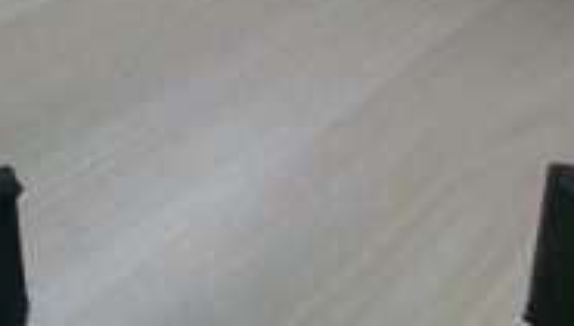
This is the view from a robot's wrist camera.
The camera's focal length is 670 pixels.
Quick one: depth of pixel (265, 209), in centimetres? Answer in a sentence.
Measured from the camera, pixel (265, 209) is 17.7 centimetres away.

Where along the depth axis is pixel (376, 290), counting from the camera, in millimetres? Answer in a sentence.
Pixel (376, 290) is at a depth of 173 millimetres.

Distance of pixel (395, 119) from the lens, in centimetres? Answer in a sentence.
The camera sees pixel (395, 119) at a depth of 21.3 centimetres.

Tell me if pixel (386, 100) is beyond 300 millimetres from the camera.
No.

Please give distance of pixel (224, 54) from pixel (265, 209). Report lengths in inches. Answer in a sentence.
The distance separating pixel (224, 54) and pixel (265, 209) is roughly 2.2 inches.

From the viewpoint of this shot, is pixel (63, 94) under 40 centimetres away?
Yes.

